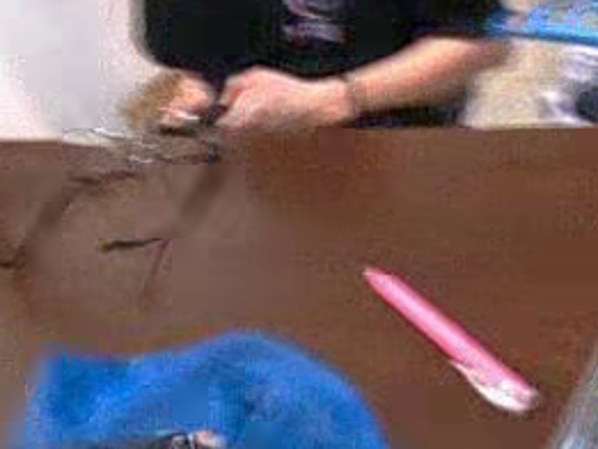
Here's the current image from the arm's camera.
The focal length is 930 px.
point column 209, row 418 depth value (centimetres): 41.6
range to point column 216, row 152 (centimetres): 67.3
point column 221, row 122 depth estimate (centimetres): 96.3
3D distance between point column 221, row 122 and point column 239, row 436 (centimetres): 59.9
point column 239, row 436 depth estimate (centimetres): 39.9
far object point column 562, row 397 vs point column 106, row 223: point column 106, row 223
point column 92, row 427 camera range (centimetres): 45.4
